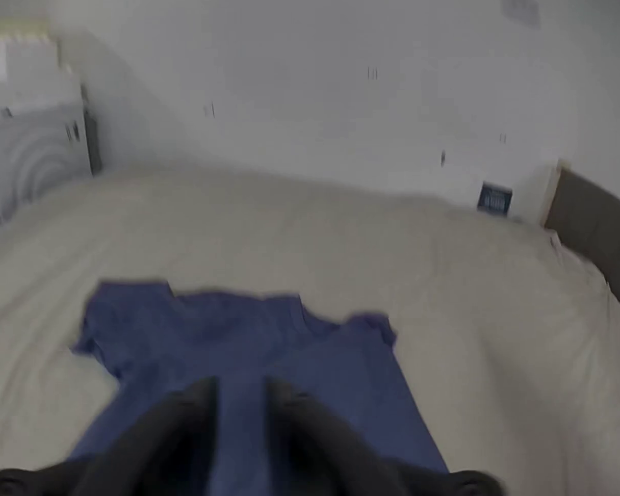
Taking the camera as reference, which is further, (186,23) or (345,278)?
(186,23)

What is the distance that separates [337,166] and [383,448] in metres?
1.048

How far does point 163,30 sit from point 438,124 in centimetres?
119.6

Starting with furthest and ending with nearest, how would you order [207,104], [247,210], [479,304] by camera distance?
1. [207,104]
2. [247,210]
3. [479,304]

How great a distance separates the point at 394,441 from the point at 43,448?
39.0 cm

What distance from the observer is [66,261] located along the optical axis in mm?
437

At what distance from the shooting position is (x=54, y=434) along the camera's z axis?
0.602 feet

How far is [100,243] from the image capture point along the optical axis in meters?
0.511

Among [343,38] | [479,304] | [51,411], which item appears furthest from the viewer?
[343,38]

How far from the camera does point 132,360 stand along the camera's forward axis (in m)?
0.292

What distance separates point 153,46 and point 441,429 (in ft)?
4.914

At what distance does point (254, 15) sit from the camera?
874 mm

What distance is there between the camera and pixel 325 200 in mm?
908

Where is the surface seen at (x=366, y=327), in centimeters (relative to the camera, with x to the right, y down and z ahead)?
(8.8, 11.7, 42.6)

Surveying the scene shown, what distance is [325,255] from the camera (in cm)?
60.6

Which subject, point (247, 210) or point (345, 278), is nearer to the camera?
point (345, 278)

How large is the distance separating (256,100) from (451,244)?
87.2 cm

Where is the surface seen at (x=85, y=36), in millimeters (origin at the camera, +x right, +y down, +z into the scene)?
(-1004, -1065, 845)

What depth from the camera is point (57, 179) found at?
2.817 feet

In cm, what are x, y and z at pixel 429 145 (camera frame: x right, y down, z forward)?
(50.3, -40.9, 109.1)

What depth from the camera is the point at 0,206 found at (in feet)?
1.890

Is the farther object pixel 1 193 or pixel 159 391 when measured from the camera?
pixel 1 193

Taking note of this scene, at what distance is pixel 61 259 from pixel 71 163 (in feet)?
2.699
